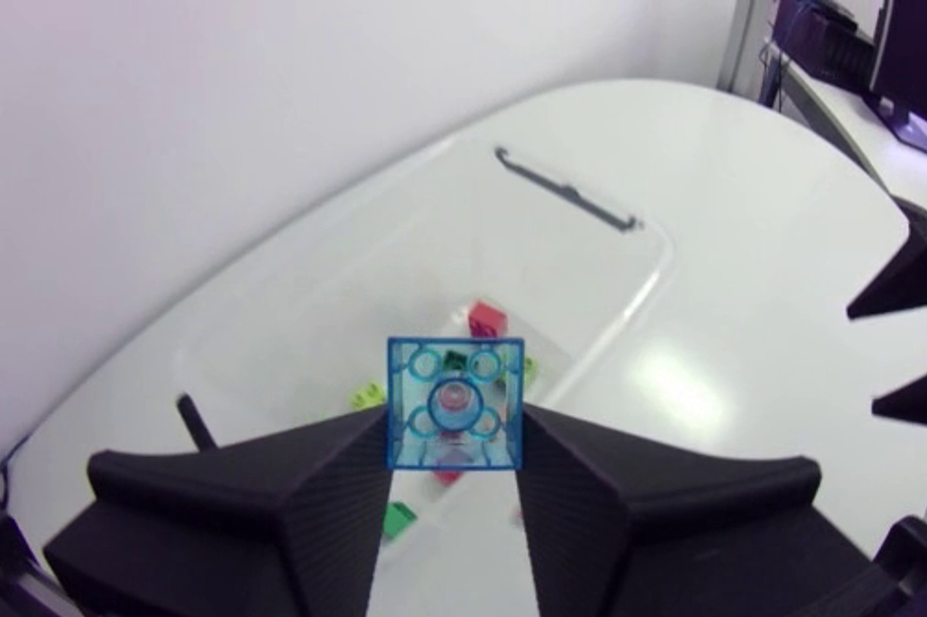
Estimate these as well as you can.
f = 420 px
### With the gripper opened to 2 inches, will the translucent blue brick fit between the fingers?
yes

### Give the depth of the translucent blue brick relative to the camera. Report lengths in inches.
3.8 inches

